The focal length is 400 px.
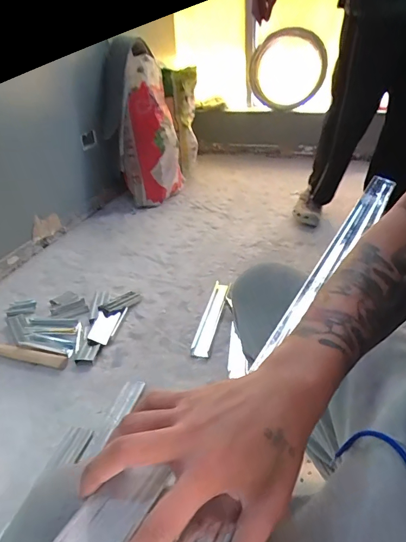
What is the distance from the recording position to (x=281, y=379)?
11.26 inches

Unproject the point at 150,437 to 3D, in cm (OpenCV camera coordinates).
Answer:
(-3.5, 10.9, 26.3)

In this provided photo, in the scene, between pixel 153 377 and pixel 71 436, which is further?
pixel 153 377

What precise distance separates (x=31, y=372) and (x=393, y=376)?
0.87 metres

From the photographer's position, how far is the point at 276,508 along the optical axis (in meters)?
0.26

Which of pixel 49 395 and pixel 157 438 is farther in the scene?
pixel 49 395

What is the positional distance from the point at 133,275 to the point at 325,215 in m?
0.81

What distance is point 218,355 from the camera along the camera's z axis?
1.03m

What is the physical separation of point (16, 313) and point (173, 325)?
49.3cm

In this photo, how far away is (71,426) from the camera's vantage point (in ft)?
2.81

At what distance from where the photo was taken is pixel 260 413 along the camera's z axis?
0.27m

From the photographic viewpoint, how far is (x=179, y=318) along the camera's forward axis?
3.834 ft

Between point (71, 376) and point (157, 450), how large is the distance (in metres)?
0.80

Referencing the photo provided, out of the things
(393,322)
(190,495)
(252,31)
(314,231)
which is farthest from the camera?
(252,31)

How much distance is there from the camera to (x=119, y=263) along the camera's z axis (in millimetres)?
1440

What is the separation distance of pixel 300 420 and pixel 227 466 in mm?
59

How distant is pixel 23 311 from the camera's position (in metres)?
1.23

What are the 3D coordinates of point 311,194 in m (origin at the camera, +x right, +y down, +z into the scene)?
(0.424, -0.301, 1.573)

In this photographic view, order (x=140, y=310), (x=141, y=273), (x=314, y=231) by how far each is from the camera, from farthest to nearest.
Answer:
(x=314, y=231), (x=141, y=273), (x=140, y=310)

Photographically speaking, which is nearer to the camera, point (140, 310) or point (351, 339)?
point (351, 339)

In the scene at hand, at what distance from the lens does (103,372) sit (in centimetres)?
99.9

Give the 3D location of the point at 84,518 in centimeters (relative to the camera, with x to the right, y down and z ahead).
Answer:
(-7.5, 15.7, 25.5)

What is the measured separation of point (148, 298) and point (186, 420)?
989mm
